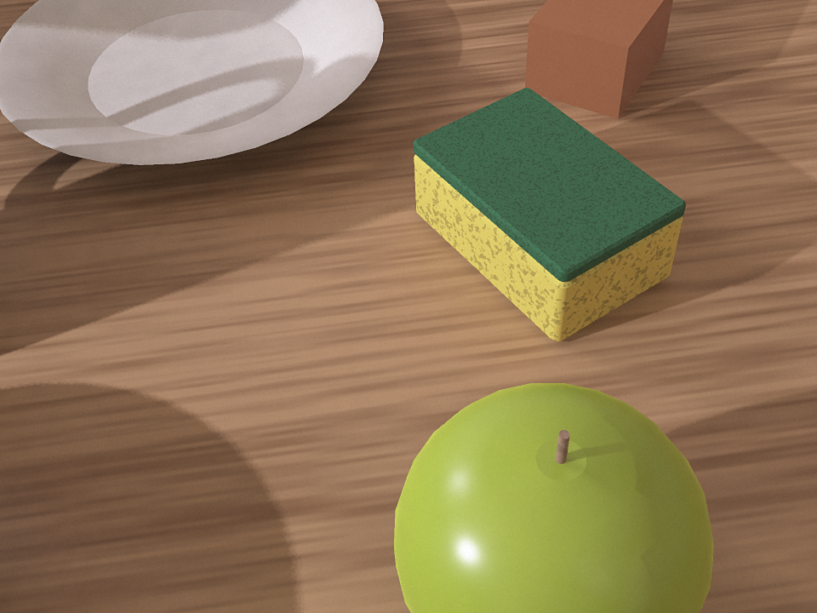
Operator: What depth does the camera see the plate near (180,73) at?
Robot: 465mm.
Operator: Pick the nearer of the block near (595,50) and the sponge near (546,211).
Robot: The sponge.
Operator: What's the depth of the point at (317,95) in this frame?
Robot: 433mm.
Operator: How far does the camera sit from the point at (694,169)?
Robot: 410mm.
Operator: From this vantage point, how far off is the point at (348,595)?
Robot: 289mm.
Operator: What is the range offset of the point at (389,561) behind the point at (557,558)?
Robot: 78mm.
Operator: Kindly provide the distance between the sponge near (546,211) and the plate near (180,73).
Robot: 214mm.
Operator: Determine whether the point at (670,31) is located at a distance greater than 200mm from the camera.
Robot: Yes.
